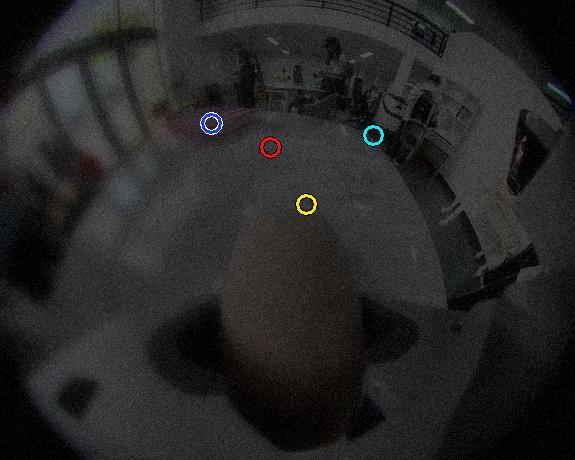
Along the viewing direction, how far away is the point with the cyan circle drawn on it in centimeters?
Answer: 235.4 centimeters
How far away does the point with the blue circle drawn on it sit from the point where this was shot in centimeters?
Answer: 21.8 centimeters
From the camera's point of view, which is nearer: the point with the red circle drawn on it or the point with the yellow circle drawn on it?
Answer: the point with the yellow circle drawn on it
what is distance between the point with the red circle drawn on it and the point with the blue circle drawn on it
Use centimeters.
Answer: 14.8 centimeters
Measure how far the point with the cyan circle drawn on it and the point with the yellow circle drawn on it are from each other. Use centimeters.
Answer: 355.3 centimeters
